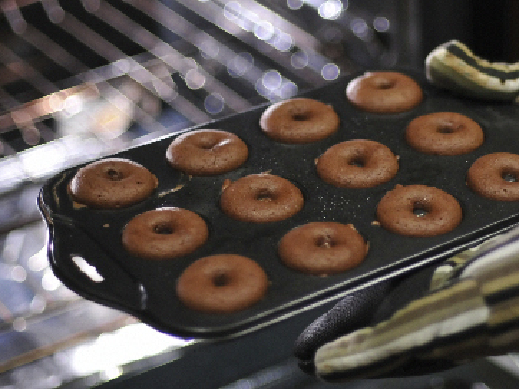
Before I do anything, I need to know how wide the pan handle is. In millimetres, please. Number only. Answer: 30
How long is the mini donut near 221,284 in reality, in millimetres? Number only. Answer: 54
